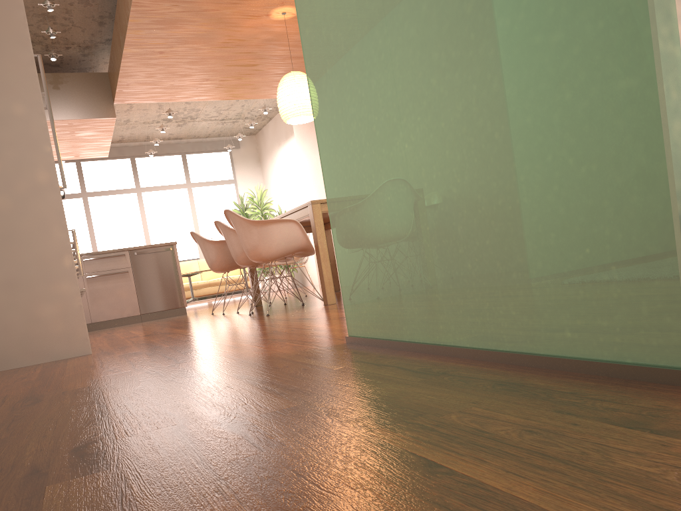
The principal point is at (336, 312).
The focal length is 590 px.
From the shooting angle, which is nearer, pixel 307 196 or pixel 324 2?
pixel 324 2

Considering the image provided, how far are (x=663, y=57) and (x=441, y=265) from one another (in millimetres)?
3489

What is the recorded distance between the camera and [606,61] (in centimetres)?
99

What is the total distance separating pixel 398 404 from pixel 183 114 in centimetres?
1047

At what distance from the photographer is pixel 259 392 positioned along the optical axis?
148 centimetres

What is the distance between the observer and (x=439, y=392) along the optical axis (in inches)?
46.6

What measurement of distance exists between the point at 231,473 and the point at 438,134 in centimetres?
97

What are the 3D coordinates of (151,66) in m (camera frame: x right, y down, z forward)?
(-2.04, -2.73, 6.52)

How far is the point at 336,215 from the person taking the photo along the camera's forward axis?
2.06 m

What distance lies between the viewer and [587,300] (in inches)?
43.9

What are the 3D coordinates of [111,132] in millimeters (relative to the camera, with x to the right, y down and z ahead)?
(-3129, -2502, 8173)

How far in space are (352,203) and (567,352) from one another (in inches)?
37.6

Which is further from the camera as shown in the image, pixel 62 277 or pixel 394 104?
pixel 62 277

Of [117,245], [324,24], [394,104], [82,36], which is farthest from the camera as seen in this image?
[117,245]

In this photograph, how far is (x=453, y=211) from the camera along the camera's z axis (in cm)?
144

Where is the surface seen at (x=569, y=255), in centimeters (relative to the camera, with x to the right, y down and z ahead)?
(45, -11, 114)

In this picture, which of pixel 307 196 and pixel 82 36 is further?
pixel 307 196

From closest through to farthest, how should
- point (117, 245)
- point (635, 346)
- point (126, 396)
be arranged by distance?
point (635, 346)
point (126, 396)
point (117, 245)

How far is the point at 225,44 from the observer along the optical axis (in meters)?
6.24

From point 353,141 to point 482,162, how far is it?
0.63 metres

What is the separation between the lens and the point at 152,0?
5066 millimetres

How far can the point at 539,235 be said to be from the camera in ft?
3.93

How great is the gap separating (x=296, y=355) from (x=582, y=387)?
45.4 inches
